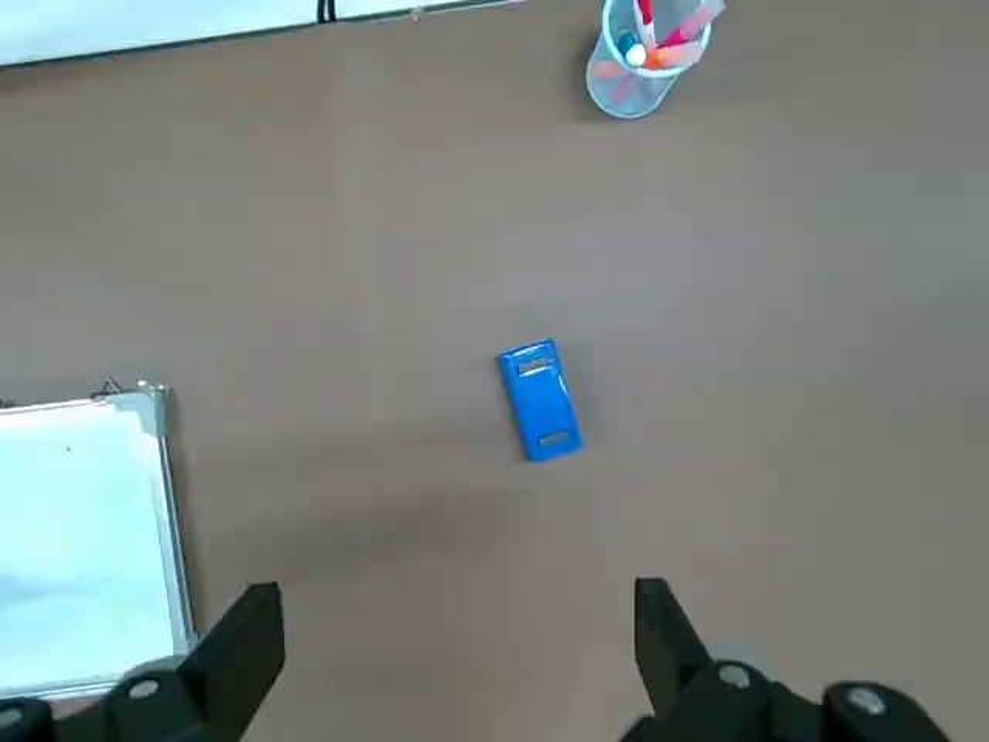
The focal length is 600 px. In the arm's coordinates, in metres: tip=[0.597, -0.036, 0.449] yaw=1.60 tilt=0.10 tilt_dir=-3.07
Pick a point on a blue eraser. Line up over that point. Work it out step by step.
Blue eraser: at (530, 367)
Going straight down, the gripper lands at: (491, 421)
Offset right in the image ~ 0.038 m
Offset up in the image ~ 0.054 m
Image right, in the arm's axes = (cos(yaw), sin(yaw)) = (cos(1.60), sin(1.60)) = (-0.029, 1.000)
Image up, in the arm's axes = (-sin(yaw), cos(yaw)) = (-1.000, -0.029)
Move = offset right * image right + offset up * image up = 0.038 * (-0.029, 1.000) + 0.054 * (-1.000, -0.029) = (-0.055, 0.036) m
Target = tip + move = (0.597, -0.036) + (-0.055, 0.036) = (0.542, 0.000) m
Distance to move = sqrt((-0.055)**2 + 0.036**2) = 0.066 m
Lined up to begin with (within 0.02 m)? 0.066 >= 0.02, so no
